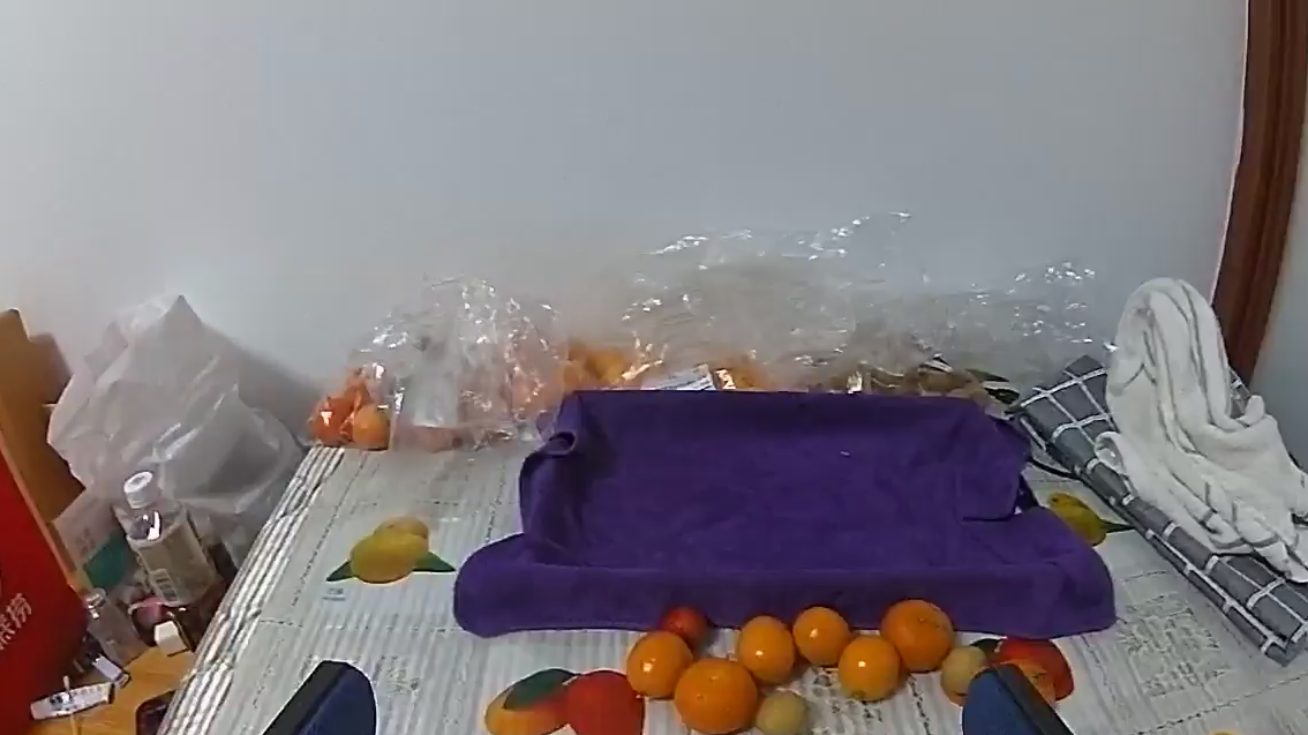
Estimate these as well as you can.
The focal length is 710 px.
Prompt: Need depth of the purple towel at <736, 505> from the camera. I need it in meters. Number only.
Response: 0.481

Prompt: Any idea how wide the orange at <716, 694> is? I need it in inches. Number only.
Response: 1.6

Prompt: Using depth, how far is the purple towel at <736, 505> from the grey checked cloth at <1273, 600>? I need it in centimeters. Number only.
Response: 39.1

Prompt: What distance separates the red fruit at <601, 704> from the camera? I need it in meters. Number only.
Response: 0.350

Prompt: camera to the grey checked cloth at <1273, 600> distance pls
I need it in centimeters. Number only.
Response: 34.1

